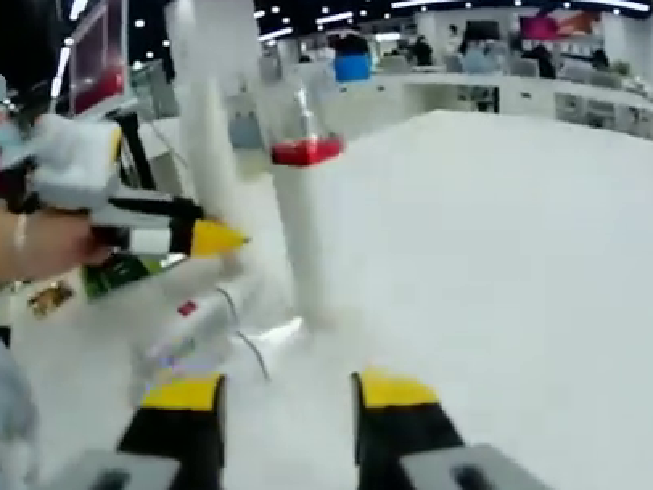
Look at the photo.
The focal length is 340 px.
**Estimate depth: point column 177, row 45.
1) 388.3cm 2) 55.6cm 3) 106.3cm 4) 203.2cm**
1

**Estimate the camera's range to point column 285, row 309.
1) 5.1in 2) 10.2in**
2

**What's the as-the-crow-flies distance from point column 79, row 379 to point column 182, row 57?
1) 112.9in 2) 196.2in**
2

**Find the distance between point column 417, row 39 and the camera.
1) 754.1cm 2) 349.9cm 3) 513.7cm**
3

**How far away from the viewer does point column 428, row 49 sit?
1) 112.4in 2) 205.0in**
2

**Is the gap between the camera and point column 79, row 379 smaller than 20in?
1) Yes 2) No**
1

